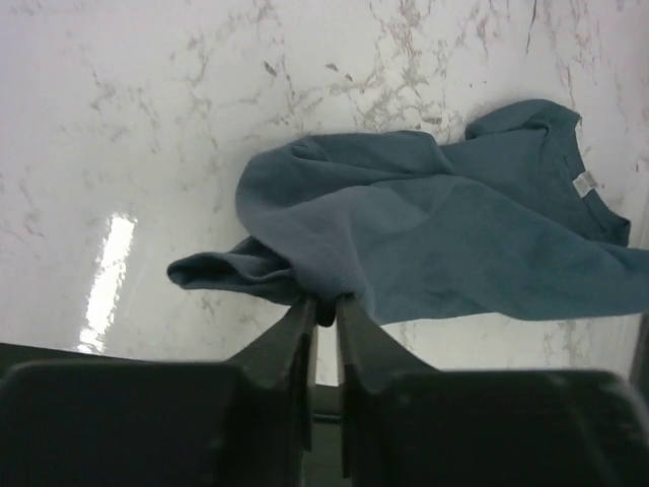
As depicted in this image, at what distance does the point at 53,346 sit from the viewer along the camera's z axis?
0.308 m

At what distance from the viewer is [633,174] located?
565 millimetres

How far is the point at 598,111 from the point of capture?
53.9cm

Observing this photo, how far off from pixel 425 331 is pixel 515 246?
0.447 ft

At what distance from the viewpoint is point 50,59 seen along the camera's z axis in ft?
1.013

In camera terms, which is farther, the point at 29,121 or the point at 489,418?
the point at 29,121

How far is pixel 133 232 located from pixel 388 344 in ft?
0.986

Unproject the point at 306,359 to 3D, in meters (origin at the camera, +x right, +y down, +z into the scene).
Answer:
(-0.006, 0.031, 0.107)

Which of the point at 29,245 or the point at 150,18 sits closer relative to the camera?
the point at 29,245

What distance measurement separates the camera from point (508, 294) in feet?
1.437

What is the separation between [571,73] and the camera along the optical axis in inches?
20.51

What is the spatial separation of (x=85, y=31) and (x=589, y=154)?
0.591 m

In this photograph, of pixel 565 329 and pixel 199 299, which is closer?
pixel 199 299

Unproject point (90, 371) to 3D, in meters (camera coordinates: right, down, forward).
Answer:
(-0.021, 0.011, 0.034)

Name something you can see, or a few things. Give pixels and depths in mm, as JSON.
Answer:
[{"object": "cloth", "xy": [426, 223], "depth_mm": 401}]

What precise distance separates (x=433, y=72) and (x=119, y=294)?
0.389m

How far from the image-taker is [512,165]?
0.458 meters

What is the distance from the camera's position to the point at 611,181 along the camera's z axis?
1.798ft
